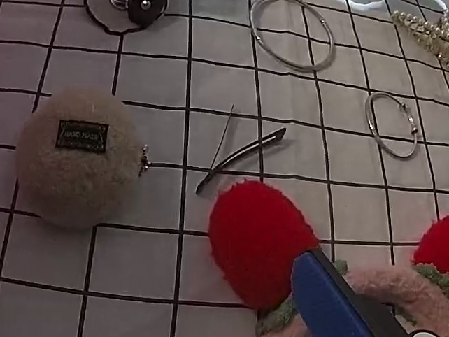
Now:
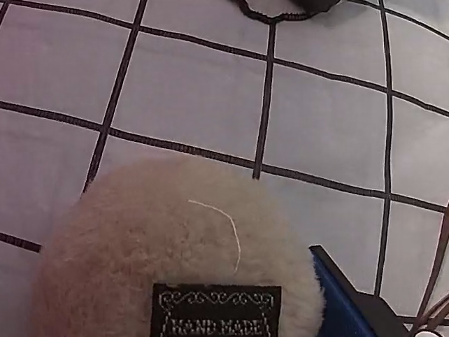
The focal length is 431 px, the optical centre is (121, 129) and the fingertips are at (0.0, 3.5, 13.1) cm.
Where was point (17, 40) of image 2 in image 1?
out of view
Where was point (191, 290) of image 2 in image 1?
[73, 122]
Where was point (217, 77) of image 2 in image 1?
[91, 64]
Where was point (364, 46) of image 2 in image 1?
[176, 38]
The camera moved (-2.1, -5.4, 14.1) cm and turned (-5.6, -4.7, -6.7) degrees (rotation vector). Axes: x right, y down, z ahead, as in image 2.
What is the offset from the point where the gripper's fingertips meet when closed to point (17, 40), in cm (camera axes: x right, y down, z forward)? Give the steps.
Match in image 1: out of view, so can't triangulate
Depth ≈ 14.1 cm
Right of the camera = (x - centre x) · depth / focal length = (17 - 121) · 14.1 / 431 = -3.4 cm
Down from the camera = (y - centre y) · depth / focal length = (40 - 129) · 14.1 / 431 = -2.9 cm
From the fingertips = (right, down, depth) - fingertips = (-3.4, -2.9, 14.1) - (0.0, 3.5, 13.1) = (-3.4, -6.4, 1.0) cm
If I closed now, would that point be between the fingertips? no
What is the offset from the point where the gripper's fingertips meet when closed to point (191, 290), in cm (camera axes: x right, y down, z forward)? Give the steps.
Match in image 1: (73, 122)
Lens distortion: significant, but it mostly cancels in the depth
With the camera's turn undone = (73, 122) rotated by (5.6, 4.7, 6.7) degrees = (112, 76)
Parallax in y = 76 - 290 = -214 px
Pixels from centre = 76 - 129 = -53 px
Depth = (focal length · move down - pixels from centre · move ahead) / parallax = (431 · (-5.4) - (-53) · 14.1) / (-214) = (-2327.4 - (-747.3)) / (-214) = -1580.1 / (-214) = 7.4 cm
Right of the camera ≈ 1.3 cm
Down from the camera ≈ 2.9 cm
From the fingertips = (right, down, depth) - fingertips = (1.3, 2.9, 7.4) - (0.0, 3.5, 13.1) = (1.3, -0.6, -5.7) cm
If I closed now, would that point be between the fingertips? no
